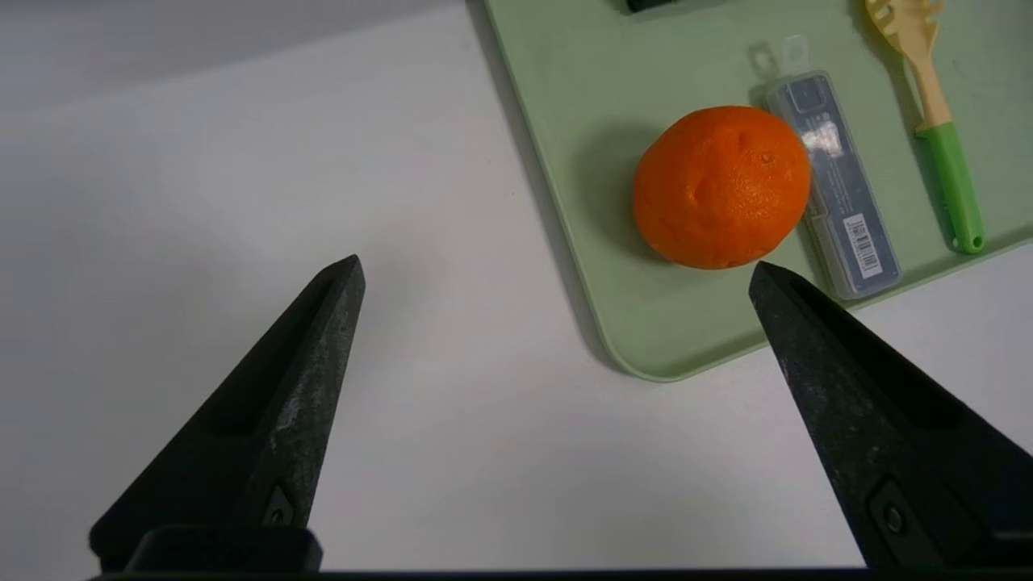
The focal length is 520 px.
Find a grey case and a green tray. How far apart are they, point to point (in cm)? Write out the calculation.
Grey case: at (839, 181), depth ≈ 27.8 cm
Green tray: at (582, 122), depth ≈ 27.6 cm
Offset across the image ≈ 14.3 cm
Depth offset = 27.8 − 27.6 = 0.2 cm
Distance = √(offset across the image² + depth offset²) = √(14.3² + 0.2²) = 14.3 cm
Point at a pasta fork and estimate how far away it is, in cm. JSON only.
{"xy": [936, 106], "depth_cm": 29.3}
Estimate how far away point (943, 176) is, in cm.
29.5
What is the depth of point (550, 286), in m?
0.270
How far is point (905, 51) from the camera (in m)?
0.293
